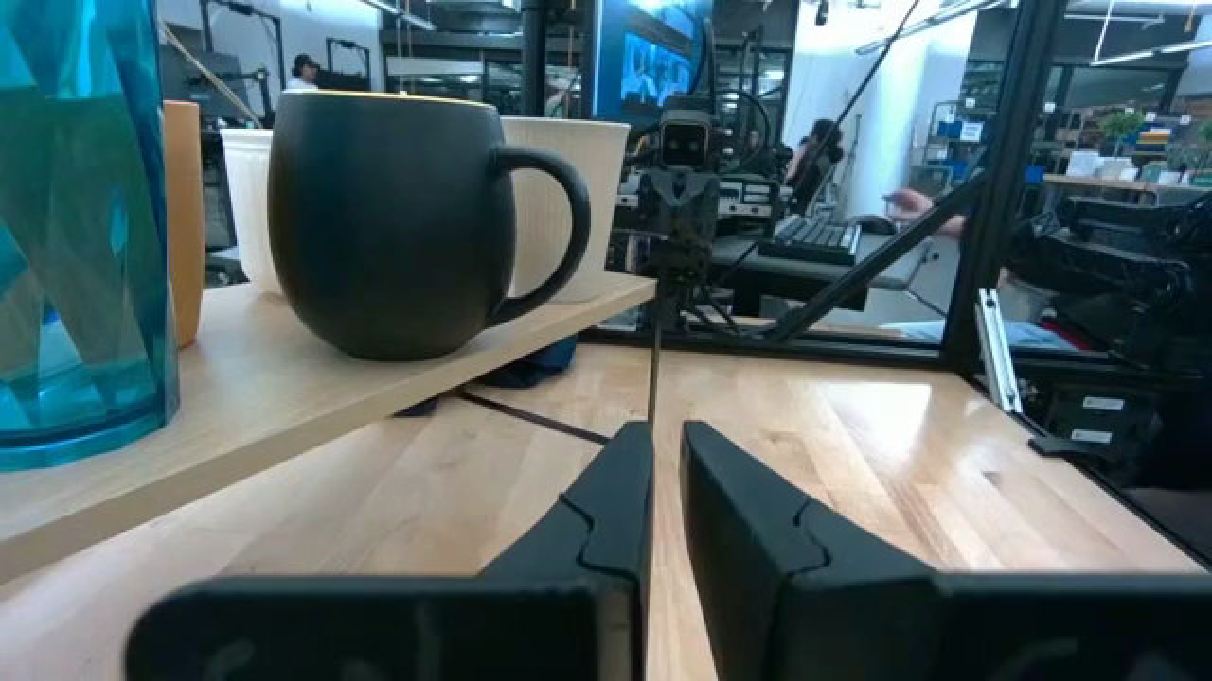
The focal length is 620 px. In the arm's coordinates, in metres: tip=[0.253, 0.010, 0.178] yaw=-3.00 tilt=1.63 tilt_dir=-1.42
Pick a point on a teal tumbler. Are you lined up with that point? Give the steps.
Teal tumbler: at (89, 396)
Going straight down, the gripper lands: below the picture
Error right in the picture ~ -0.165 m
Error up in the picture ~ 0.069 m
Picture right, in the arm's axes = (cos(yaw), sin(yaw)) = (cos(-3.00), sin(-3.00)) = (-0.990, -0.141)
Picture up, in the arm's axes = (-sin(yaw), cos(yaw)) = (0.141, -0.990)
Move = error right * picture right + error up * picture up = -0.165 * (-0.990, -0.141) + 0.069 * (0.141, -0.990) = (0.173, -0.045) m
Target = tip + move = (0.253, 0.010) + (0.173, -0.045) = (0.426, -0.035) m
Length of the move = sqrt(0.173**2 + (-0.045)**2) = 0.179 m
Lined up (within 0.02 m)? 0.179 >= 0.02, so no
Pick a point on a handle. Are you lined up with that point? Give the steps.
Handle: at (516, 157)
Going straight down, the gripper lands: below the picture
Error right in the picture ~ -0.054 m
Error up in the picture ~ 0.166 m
Picture right, in the arm's axes = (cos(yaw), sin(yaw)) = (cos(-3.00), sin(-3.00)) = (-0.990, -0.141)
Picture up, in the arm's axes = (-sin(yaw), cos(yaw)) = (0.141, -0.990)
Move = error right * picture right + error up * picture up = -0.054 * (-0.990, -0.141) + 0.166 * (0.141, -0.990) = (0.077, -0.157) m
Target = tip + move = (0.253, 0.010) + (0.077, -0.157) = (0.330, -0.147) m
Length of the move = sqrt(0.077**2 + (-0.157)**2) = 0.175 m
Lined up (within 0.02 m)? 0.175 >= 0.02, so no
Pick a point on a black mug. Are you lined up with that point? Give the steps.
Black mug: at (392, 163)
Going straight down, the gripper lands: below the picture
Error right in the picture ~ -0.094 m
Error up in the picture ~ 0.134 m
Picture right, in the arm's axes = (cos(yaw), sin(yaw)) = (cos(-3.00), sin(-3.00)) = (-0.990, -0.141)
Picture up, in the arm's axes = (-sin(yaw), cos(yaw)) = (0.141, -0.990)
Move = error right * picture right + error up * picture up = -0.094 * (-0.990, -0.141) + 0.134 * (0.141, -0.990) = (0.112, -0.119) m
Target = tip + move = (0.253, 0.010) + (0.112, -0.119) = (0.365, -0.109) m
Length of the move = sqrt(0.112**2 + (-0.119)**2) = 0.163 m
Lined up (within 0.02 m)? 0.163 >= 0.02, so no
